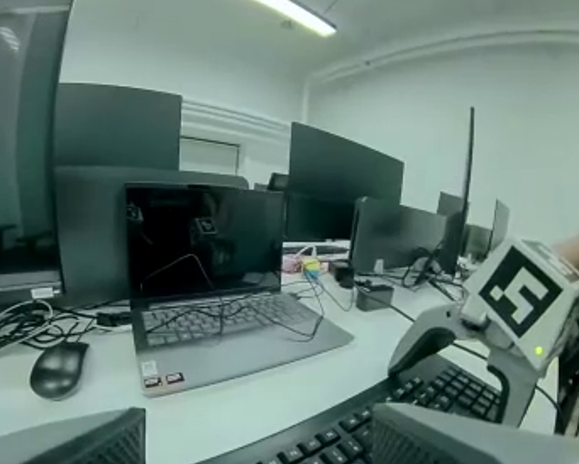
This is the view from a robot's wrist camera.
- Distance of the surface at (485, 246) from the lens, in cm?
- Roughly 174.6cm from the viewpoint.
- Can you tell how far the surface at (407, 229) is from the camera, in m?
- About 0.960m from the camera.
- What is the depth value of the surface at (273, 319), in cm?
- The depth is 41.6cm.
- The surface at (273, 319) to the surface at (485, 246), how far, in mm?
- Around 2027mm.
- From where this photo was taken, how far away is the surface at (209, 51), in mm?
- It's 3021mm away.
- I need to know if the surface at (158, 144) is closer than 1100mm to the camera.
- yes
